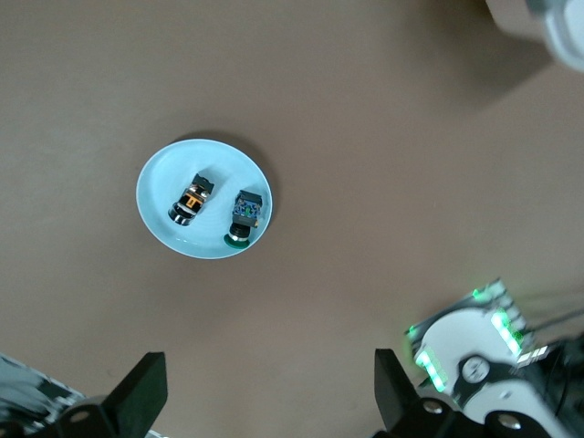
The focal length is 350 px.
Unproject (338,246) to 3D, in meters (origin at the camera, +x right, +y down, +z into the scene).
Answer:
(0.071, 0.038, 0.569)

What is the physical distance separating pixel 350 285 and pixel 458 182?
23.8 cm

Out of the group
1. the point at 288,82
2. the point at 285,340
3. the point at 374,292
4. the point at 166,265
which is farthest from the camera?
the point at 285,340

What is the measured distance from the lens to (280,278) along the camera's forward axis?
0.594 metres

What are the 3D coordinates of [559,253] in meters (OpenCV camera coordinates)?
(0.457, 0.052, 0.604)

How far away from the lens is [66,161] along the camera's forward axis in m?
0.473

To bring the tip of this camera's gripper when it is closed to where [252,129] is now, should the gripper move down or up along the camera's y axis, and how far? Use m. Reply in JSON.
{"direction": "up", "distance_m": 0.186}

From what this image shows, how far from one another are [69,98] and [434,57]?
45.6cm

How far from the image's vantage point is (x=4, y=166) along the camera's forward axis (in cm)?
47.2

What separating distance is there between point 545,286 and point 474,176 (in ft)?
0.957

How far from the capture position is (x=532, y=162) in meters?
0.515

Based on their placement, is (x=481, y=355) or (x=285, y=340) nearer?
(x=481, y=355)

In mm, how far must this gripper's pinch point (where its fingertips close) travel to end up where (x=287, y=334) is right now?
517

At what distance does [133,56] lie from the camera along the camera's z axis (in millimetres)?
416

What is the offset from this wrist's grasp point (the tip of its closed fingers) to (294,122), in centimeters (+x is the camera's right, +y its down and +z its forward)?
(1.0, -19.5, 30.3)

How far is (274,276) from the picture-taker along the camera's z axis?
1.935 feet

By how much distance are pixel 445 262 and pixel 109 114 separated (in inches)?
21.84

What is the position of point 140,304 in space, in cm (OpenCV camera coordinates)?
(-26.6, 14.0, 60.4)

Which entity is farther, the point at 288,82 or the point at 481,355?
the point at 481,355

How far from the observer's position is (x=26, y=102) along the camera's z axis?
434 mm

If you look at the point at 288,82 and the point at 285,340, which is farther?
the point at 285,340

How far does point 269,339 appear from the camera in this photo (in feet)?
2.181

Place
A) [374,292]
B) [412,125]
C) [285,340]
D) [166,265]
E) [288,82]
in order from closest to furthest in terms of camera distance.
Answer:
1. [288,82]
2. [412,125]
3. [166,265]
4. [374,292]
5. [285,340]

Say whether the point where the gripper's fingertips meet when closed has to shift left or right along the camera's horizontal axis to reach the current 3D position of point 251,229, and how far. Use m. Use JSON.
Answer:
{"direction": "left", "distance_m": 0.055}

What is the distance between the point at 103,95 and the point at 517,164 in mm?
575

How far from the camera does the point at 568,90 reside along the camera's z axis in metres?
0.466

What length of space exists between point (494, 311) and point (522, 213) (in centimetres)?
20.2
